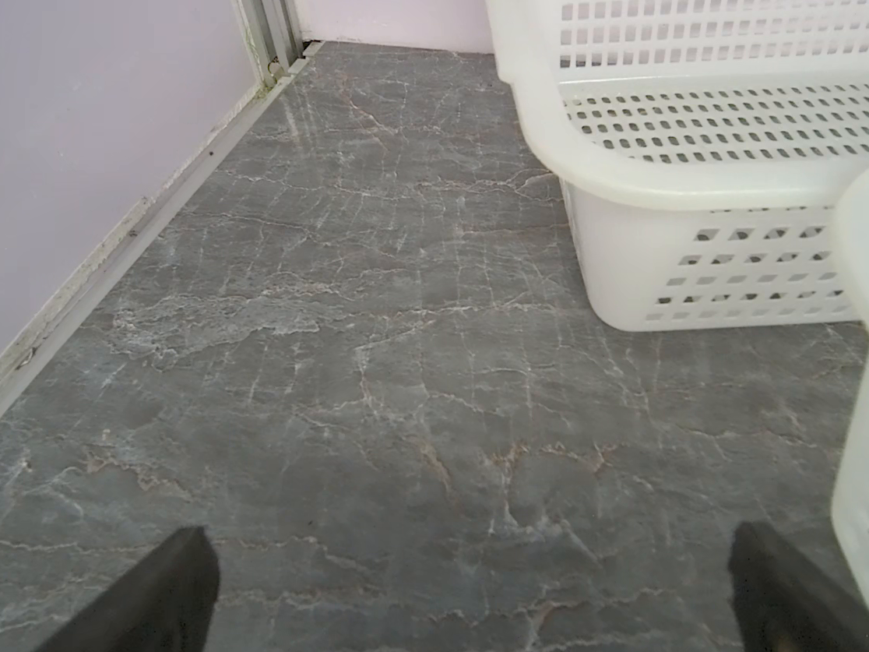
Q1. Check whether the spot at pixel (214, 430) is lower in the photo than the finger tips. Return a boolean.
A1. false

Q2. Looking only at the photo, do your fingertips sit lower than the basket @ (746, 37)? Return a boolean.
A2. true

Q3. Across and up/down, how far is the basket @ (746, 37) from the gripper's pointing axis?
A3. 7.4 inches to the right, 2.1 inches up

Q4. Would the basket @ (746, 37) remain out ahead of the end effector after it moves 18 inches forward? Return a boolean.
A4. false

